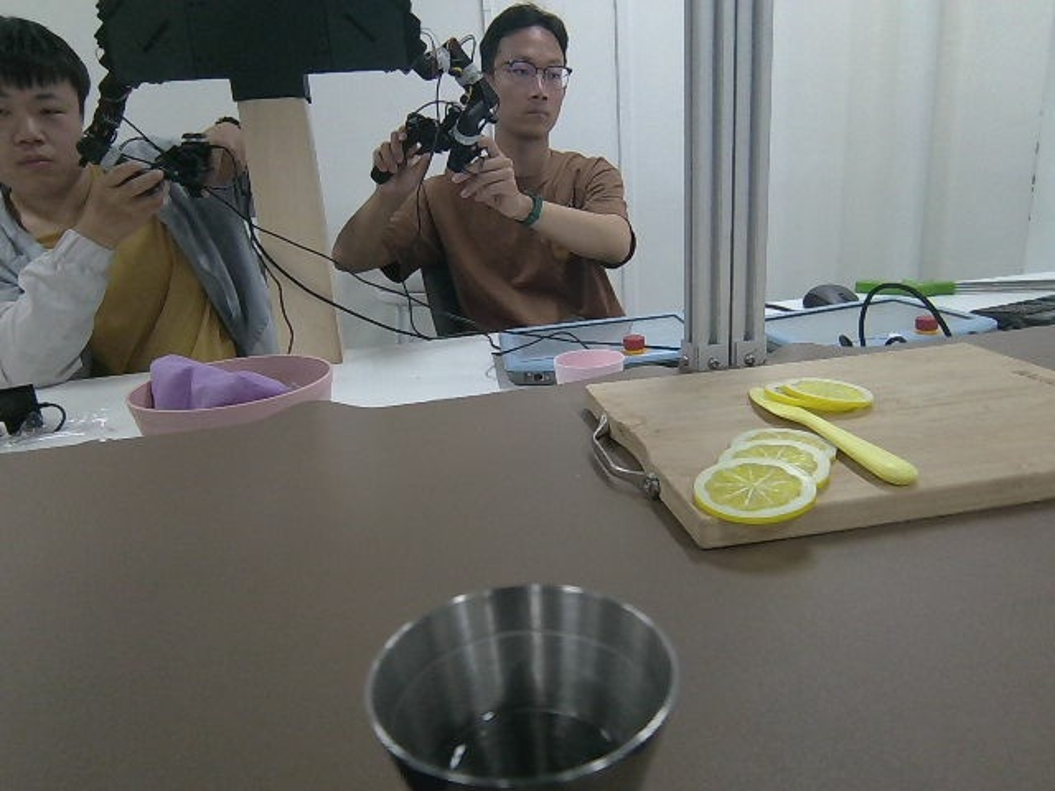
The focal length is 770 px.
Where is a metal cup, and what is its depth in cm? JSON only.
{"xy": [525, 684], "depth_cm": 25.1}
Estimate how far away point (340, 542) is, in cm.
40.7
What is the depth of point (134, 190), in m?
1.123
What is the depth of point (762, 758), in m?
0.245
